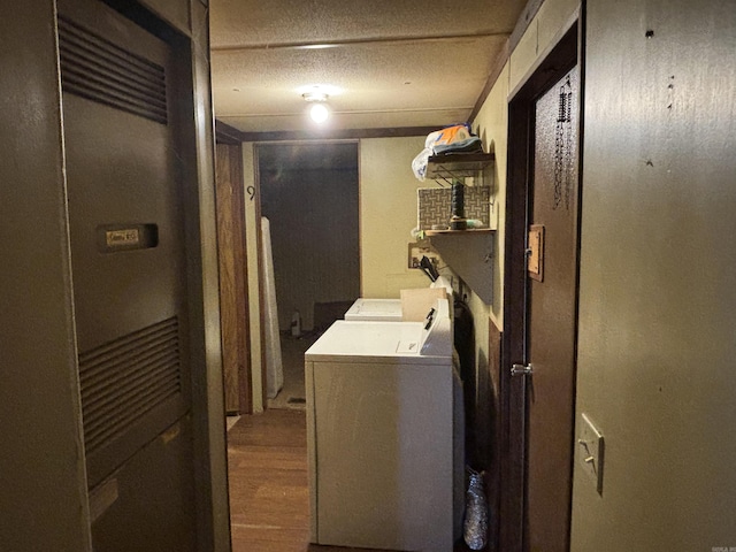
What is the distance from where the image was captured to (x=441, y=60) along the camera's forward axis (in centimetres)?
202

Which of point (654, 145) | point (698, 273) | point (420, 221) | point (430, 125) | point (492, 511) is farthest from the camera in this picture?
point (430, 125)

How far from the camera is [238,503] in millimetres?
2682

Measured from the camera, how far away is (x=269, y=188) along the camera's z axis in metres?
6.48

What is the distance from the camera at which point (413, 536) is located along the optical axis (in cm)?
225

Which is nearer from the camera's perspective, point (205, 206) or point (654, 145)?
point (654, 145)

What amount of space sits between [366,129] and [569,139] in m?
2.53

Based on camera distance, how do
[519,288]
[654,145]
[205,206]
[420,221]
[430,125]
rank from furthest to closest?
1. [430,125]
2. [420,221]
3. [519,288]
4. [205,206]
5. [654,145]

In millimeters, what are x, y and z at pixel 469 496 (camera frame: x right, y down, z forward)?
(491, 1063, 2354)

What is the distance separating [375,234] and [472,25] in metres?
2.22

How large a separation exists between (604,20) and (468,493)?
2.12 metres

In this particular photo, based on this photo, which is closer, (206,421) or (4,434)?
(4,434)

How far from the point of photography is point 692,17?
0.60 metres

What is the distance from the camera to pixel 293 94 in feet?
8.60

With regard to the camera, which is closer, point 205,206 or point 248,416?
point 205,206

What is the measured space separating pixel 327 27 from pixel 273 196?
498cm

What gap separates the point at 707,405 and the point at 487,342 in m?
1.88

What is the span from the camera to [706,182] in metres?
0.57

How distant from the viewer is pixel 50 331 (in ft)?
2.23

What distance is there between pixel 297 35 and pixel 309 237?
485 centimetres

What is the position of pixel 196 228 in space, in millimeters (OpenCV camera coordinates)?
(-439, -122, 1245)

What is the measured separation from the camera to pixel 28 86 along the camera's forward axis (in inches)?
25.4

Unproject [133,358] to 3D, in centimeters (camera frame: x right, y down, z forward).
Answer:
(-50, 18, 105)
